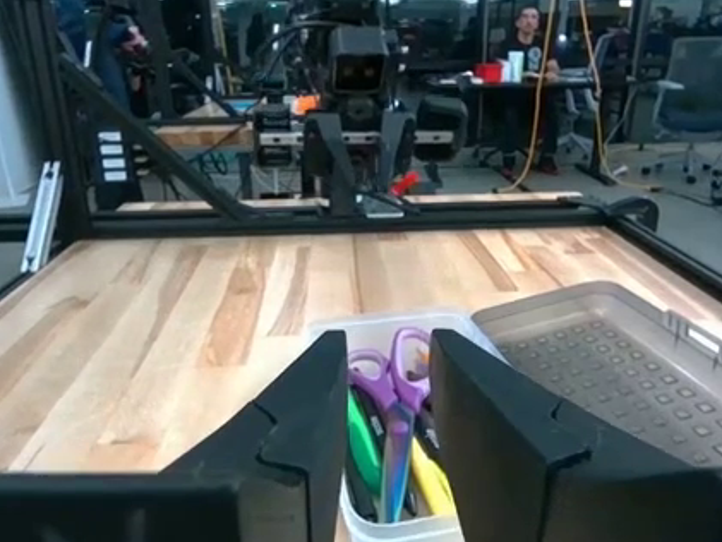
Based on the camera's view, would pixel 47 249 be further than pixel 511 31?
No

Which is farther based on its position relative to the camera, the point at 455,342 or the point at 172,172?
the point at 172,172

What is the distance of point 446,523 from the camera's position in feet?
0.972

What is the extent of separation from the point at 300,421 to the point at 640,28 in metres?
4.746

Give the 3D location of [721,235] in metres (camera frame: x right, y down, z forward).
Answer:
(2.135, -0.208, 3.325)

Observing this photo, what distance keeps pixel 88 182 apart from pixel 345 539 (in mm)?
665

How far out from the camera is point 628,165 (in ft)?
15.137

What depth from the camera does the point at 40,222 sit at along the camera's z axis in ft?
2.370

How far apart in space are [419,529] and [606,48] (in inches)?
179.62

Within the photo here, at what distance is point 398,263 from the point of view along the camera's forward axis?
2.207 ft

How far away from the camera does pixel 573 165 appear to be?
15.095 feet

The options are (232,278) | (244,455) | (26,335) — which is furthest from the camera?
(232,278)

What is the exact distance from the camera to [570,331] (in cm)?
48.4

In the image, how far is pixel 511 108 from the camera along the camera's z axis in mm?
4270

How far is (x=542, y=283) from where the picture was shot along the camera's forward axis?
608mm

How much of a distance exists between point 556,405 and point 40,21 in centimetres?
80.3

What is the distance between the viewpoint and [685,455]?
336 mm

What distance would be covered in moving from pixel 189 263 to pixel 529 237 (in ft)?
1.454

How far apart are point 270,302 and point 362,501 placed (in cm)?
28.4

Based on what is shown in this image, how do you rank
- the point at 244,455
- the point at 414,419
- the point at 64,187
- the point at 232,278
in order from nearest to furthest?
the point at 244,455, the point at 414,419, the point at 232,278, the point at 64,187

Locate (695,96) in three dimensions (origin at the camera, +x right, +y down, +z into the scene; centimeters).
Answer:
(244.9, -127.5, 409.7)

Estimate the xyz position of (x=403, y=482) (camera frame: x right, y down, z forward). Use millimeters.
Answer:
(25, 123, 325)
